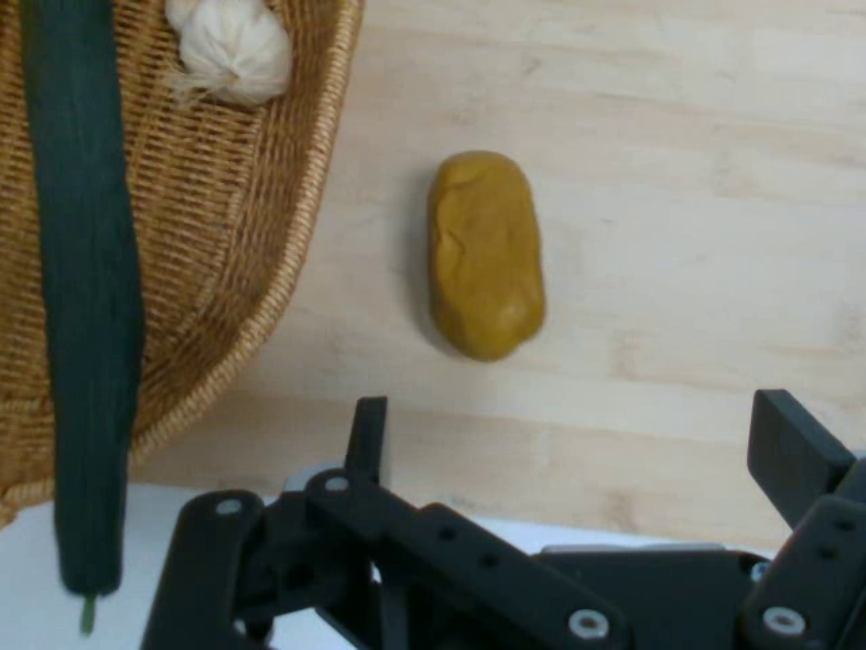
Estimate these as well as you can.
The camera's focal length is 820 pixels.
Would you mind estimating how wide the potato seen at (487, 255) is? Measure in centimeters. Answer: About 4.8 cm, judging by the image.
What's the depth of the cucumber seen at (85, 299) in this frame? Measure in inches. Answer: 12.0 in or so.
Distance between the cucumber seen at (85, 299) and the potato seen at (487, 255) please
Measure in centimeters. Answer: 15.8 cm
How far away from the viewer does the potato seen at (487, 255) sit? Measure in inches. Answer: Close to 13.6 in.
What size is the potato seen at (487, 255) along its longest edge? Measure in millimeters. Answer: Roughly 92 mm.
